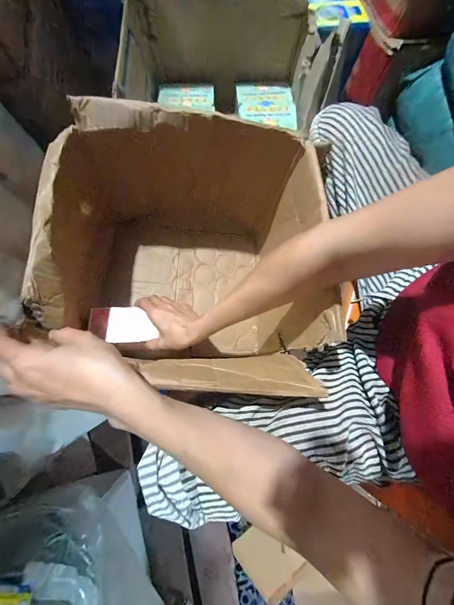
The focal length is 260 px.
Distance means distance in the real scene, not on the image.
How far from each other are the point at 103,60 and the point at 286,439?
2.753 feet

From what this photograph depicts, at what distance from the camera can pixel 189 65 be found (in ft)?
2.033

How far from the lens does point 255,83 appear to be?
65.7 cm

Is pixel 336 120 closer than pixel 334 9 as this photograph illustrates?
Yes

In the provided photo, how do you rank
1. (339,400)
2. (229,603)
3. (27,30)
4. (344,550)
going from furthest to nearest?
(229,603)
(27,30)
(339,400)
(344,550)

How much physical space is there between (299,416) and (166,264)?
0.400 metres

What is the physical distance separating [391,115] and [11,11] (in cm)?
101.0

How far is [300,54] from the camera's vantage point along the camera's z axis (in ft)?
1.937

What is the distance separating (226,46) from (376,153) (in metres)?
0.454

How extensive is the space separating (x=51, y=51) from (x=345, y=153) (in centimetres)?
65.4

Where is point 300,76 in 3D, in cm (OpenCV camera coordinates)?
(16.7, -51.7, 58.9)

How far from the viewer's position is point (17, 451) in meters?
0.449

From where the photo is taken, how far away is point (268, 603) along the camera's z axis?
666 millimetres

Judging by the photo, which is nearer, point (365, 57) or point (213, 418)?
point (213, 418)

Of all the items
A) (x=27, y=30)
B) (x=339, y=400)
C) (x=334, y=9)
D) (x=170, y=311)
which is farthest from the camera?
(x=334, y=9)

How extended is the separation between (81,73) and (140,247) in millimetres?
430

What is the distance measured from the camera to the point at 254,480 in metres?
0.224

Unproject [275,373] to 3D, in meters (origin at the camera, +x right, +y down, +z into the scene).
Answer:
(0.060, 0.088, 0.320)

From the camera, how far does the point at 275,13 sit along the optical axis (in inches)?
20.96

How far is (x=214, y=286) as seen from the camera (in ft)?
1.887

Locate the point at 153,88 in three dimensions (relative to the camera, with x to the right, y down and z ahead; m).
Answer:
(-0.183, -0.530, 0.638)

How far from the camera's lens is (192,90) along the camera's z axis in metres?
0.649

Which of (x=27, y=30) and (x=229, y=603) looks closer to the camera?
(x=27, y=30)
